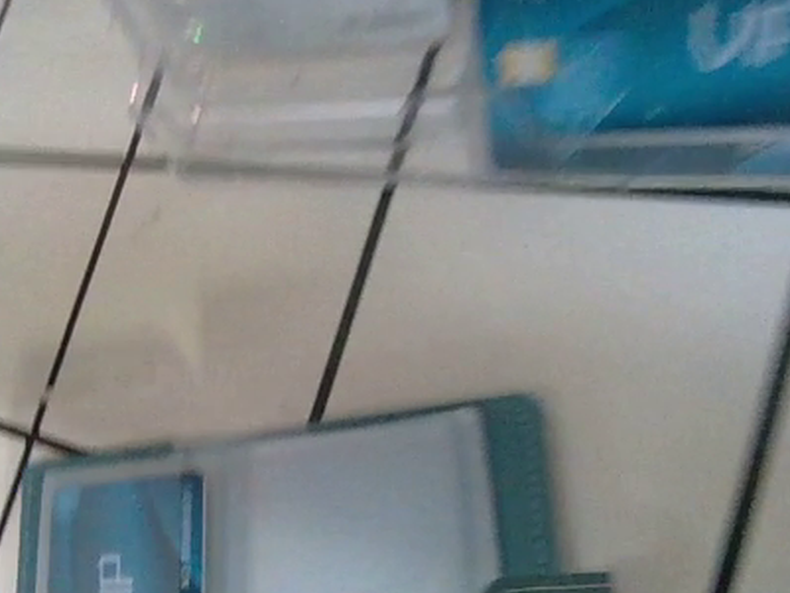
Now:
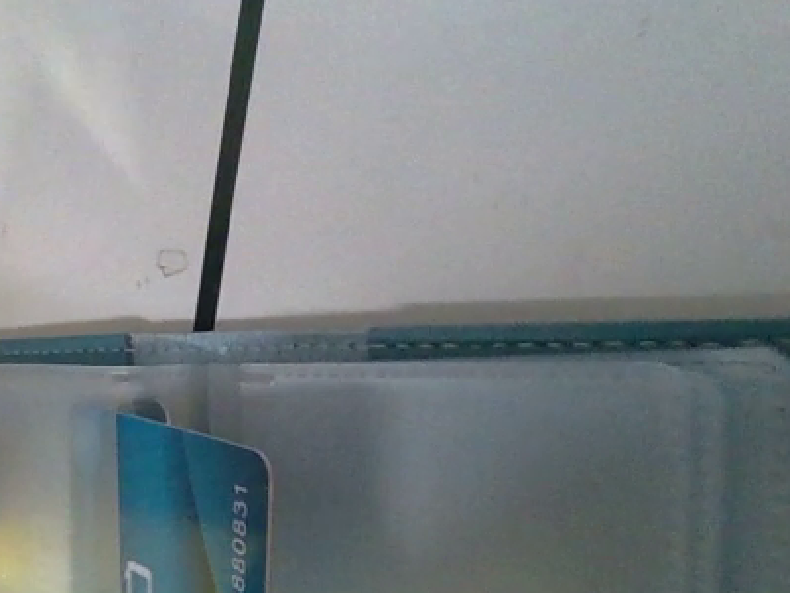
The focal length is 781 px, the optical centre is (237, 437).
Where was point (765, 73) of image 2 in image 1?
[593, 343]
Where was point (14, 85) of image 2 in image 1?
[197, 308]
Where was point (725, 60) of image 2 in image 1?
[578, 336]
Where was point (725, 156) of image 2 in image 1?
[580, 373]
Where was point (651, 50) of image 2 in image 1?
[548, 329]
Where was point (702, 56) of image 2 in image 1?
[568, 333]
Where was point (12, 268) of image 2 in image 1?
[172, 408]
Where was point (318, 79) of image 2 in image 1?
[390, 325]
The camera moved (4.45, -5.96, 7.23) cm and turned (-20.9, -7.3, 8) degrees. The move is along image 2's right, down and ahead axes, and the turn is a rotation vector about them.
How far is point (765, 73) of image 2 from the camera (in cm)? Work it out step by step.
Match in image 1: (593, 343)
Lens distortion: small
With the camera's turn undone = (593, 343) rotated by (20.9, 7.3, -8) degrees = (741, -66)
Disparity in y = -66 - 73 = -139 px
Pixels from centre = -66 - 437 = -503 px
Depth = (focal length · move down - pixels from centre · move ahead) / disparity = (781 · (-5.96) - (-503) · 7.23) / (-139) = (-4654.76 - (-3636.69)) / (-139) = -1018.07 / (-139) = 7.3 cm
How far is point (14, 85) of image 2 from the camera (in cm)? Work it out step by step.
Match in image 1: (197, 308)
Lens distortion: small
With the camera's turn undone = (197, 308) rotated by (20.9, 7.3, -8) degrees = (257, -18)
Disparity in x = 257 - 14 = 243 px
Pixels from centre = 257 - 237 = 20 px
Depth = (focal length · move right - pixels from centre · move ahead) / disparity = (781 · 4.45 - 20 · 7.23) / 243 = (3475.45 - 144.6) / 243 = 3330.85 / 243 = 13.7 cm
